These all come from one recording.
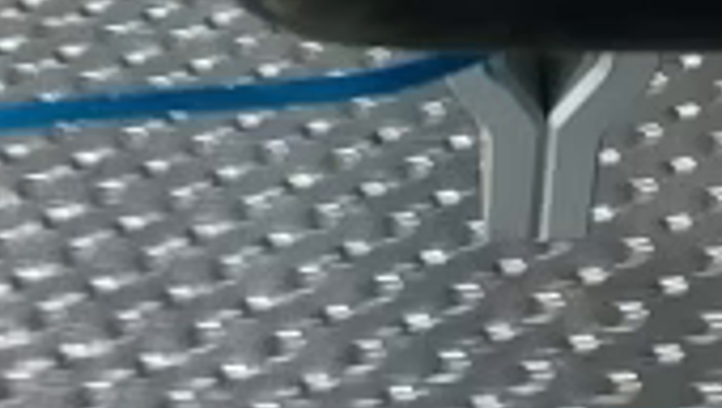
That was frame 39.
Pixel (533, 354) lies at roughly 305 mm from the camera.
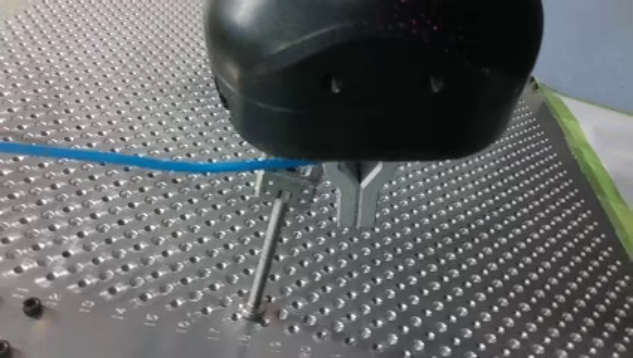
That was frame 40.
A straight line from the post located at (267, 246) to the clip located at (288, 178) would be 58 mm long.
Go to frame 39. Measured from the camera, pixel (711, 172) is 336 mm away.
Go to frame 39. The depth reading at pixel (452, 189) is 340 mm.
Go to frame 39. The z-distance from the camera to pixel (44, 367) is 316 mm.
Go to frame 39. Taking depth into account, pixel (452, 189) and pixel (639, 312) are 60 mm apart.
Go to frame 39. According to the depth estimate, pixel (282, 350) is 314 mm from the camera.
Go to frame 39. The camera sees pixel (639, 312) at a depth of 312 mm.
